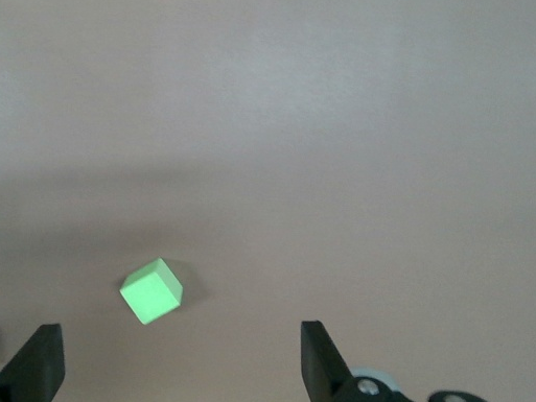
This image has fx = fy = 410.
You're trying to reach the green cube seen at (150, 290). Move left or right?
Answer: Left, no doubt.
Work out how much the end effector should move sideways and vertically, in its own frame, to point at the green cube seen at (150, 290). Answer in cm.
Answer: It's 6.8 centimeters left and 13.8 centimeters down in the gripper's frame.
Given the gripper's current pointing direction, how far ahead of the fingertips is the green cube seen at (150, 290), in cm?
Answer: Around 38.1 centimeters forward.
